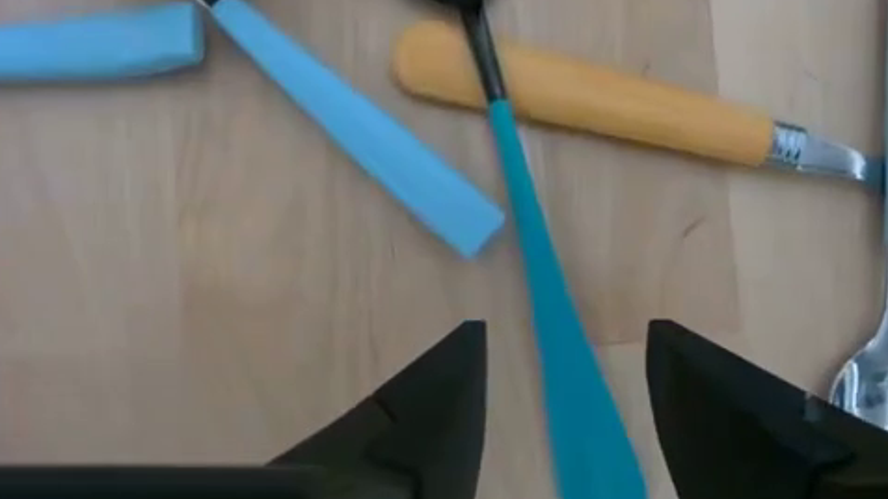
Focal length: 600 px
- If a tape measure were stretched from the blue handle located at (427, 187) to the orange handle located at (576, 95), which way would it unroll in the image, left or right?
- Right
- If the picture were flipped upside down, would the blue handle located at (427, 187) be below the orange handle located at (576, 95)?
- No
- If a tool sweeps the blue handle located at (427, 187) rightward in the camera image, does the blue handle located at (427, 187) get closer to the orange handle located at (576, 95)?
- Yes
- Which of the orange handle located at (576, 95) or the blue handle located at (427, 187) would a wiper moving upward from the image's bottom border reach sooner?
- The blue handle
